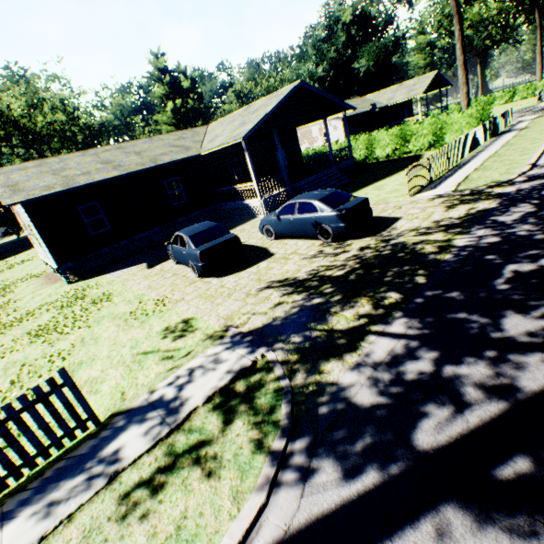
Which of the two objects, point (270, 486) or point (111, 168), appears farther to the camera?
point (111, 168)

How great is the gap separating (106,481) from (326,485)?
3.07 m

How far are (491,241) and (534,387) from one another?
481cm

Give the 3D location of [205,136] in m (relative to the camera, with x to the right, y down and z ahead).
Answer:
(-4.93, -10.08, 21.66)

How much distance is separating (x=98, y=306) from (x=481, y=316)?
11820 millimetres

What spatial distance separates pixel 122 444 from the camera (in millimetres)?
4709

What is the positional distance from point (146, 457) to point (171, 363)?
2314 mm

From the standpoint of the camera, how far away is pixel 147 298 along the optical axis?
10.5 meters

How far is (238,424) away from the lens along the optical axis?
14.5 feet

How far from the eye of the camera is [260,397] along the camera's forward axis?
15.7 ft

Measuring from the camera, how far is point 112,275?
14817mm

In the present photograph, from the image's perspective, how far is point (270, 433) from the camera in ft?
13.6

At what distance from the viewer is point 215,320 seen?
25.2 feet

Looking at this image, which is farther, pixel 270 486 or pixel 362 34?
pixel 362 34

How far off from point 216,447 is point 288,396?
125cm

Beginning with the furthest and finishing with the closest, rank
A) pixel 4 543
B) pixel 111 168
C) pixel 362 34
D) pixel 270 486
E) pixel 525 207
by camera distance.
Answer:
1. pixel 362 34
2. pixel 111 168
3. pixel 525 207
4. pixel 4 543
5. pixel 270 486

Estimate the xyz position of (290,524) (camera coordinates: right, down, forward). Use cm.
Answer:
(20, 268, 320)

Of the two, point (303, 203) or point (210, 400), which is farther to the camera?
point (303, 203)

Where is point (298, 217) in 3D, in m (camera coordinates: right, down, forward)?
(1.00, -2.05, 11.01)

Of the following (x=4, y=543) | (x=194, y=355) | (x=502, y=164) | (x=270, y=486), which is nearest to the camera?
(x=270, y=486)

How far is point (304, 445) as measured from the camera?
394cm

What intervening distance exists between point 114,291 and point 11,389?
5.43 metres

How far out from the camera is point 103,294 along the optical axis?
40.8ft
